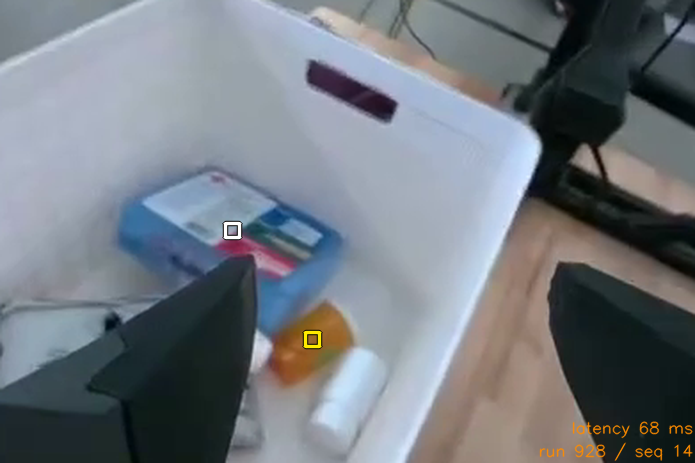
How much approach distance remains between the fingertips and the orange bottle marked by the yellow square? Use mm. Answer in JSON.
{"value_mm": 280}
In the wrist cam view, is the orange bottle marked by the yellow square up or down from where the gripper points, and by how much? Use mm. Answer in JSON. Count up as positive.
{"up_mm": -212}
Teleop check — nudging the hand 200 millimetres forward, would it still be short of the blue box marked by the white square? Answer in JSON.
{"value": true}
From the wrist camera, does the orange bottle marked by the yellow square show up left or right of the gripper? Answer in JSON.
{"value": "left"}
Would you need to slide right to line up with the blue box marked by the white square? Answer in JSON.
{"value": false}
